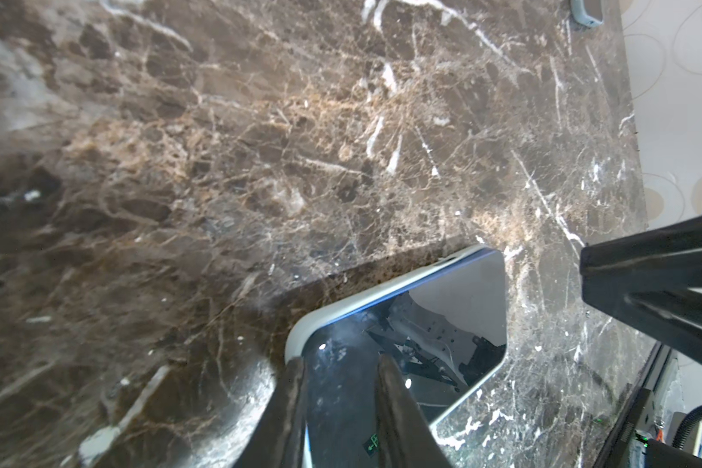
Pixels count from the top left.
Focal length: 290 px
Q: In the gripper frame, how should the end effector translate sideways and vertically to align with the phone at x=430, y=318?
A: right 4.7 centimetres, down 2.2 centimetres
